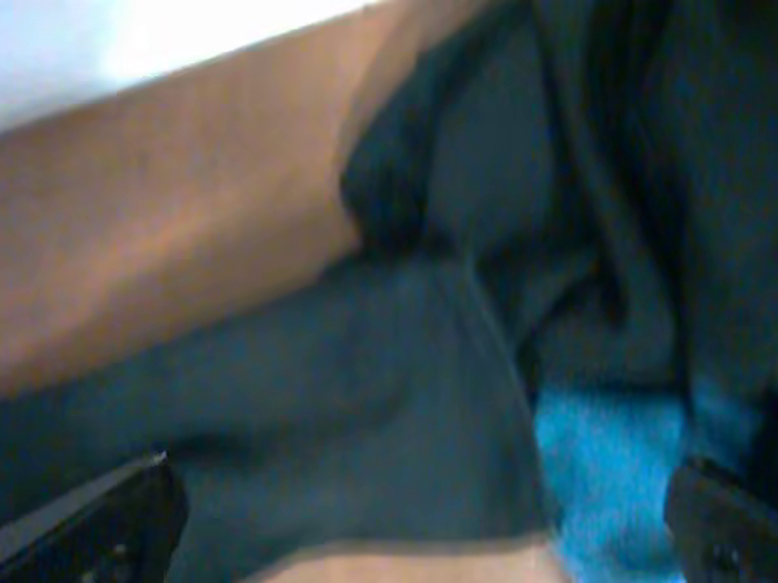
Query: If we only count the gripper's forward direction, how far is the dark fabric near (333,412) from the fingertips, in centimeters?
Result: Approx. 12.3 cm.
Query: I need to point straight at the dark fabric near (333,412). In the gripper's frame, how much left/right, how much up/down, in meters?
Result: Left 0.042 m and down 0.079 m.
